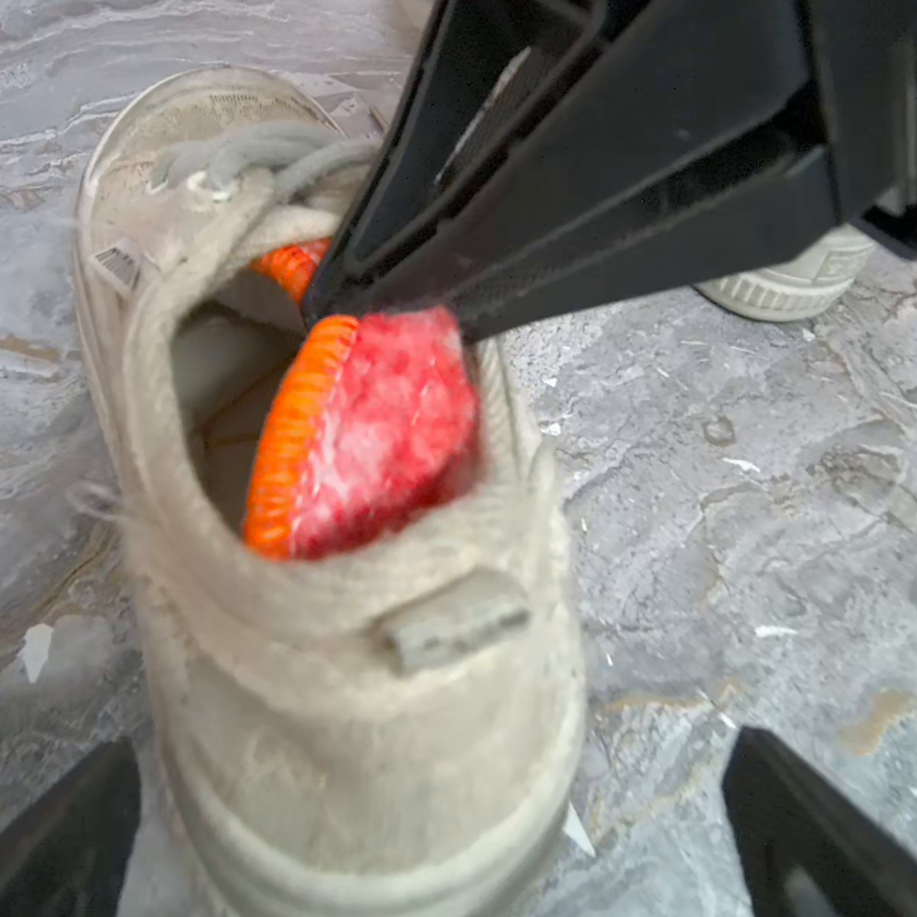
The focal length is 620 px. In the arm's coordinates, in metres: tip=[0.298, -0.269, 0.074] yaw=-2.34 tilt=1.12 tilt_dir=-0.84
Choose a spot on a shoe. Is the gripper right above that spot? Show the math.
Shoe: at (778, 293)
Spot straight below the gripper: (395, 810)
Offset right in the picture ≈ 0.140 m
Offset up in the picture ≈ 0.160 m
Picture right, in the arm's axes = (cos(yaw), sin(yaw)) = (cos(-2.34), sin(-2.34)) = (-0.696, -0.718)
Picture up, in the arm's axes = (-sin(yaw), cos(yaw)) = (0.718, -0.696)
Move = offset right × picture right + offset up × picture up = 0.140 × (-0.696, -0.718) + 0.160 × (0.718, -0.696) = (0.017, -0.212) m
Goal = tip + move = (0.298, -0.269) + (0.017, -0.212) = (0.315, -0.481) m
Distance to move = √(0.017² + (-0.212)²) = 0.213 m
Lined up (within 0.02 m)? 0.213 ≥ 0.02, so no
